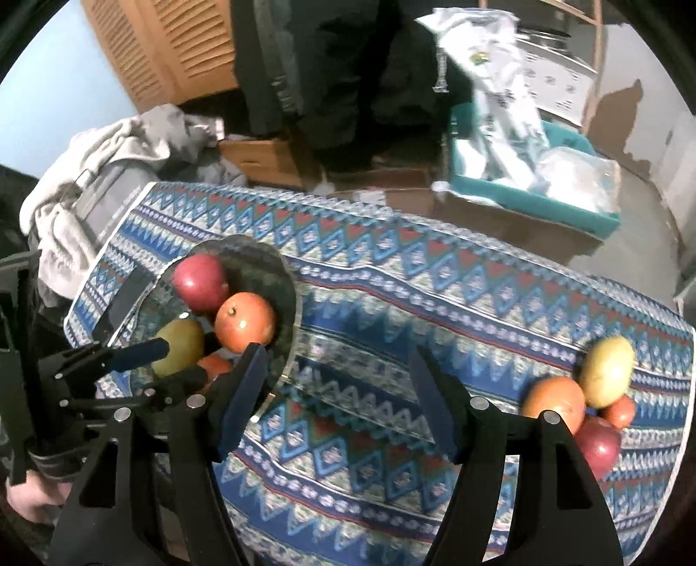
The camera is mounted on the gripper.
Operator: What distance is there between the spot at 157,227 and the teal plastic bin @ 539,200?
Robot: roughly 66.2 centimeters
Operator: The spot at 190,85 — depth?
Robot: roughly 58.7 centimeters
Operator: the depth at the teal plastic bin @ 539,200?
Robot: roughly 31.9 centimeters
